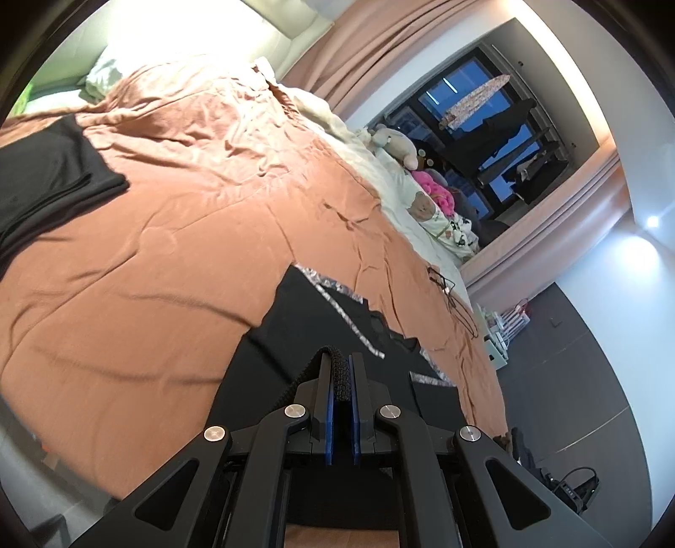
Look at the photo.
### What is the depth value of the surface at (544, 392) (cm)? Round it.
Roughly 128cm.

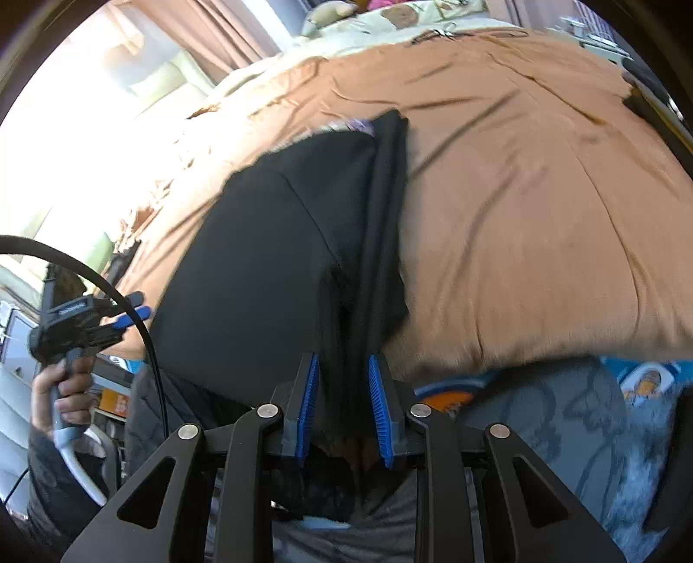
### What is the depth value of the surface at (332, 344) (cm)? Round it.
Roughly 13cm.

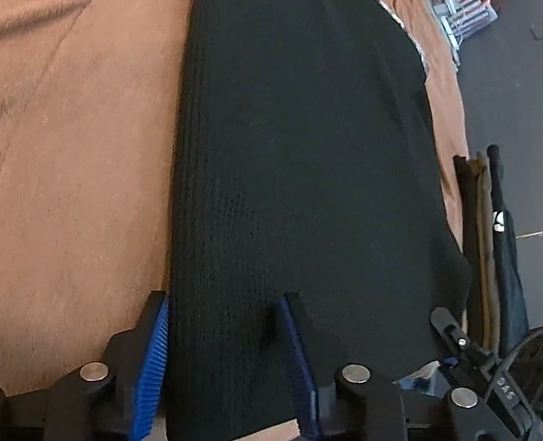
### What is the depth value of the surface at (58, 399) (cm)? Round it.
Roughly 6cm.

